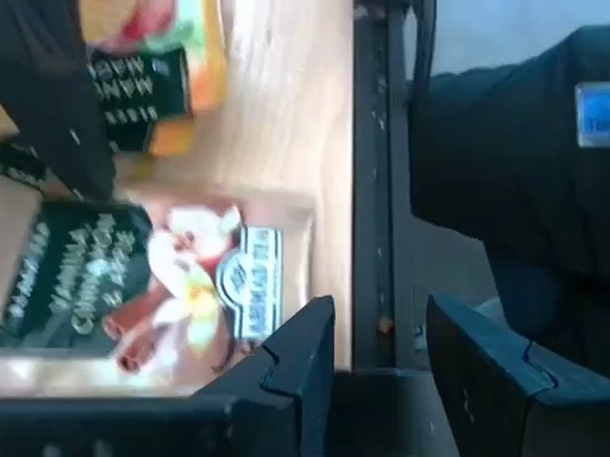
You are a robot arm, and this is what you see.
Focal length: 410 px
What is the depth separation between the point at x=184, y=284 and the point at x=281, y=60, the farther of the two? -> It's 3.9 cm farther away.
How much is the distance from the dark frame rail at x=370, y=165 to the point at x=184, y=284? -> I get 7.1 cm.
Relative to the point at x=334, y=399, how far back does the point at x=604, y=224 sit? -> Looks like 29.8 cm.
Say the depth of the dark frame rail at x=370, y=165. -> The camera is 13.8 cm from the dark frame rail at x=370, y=165.
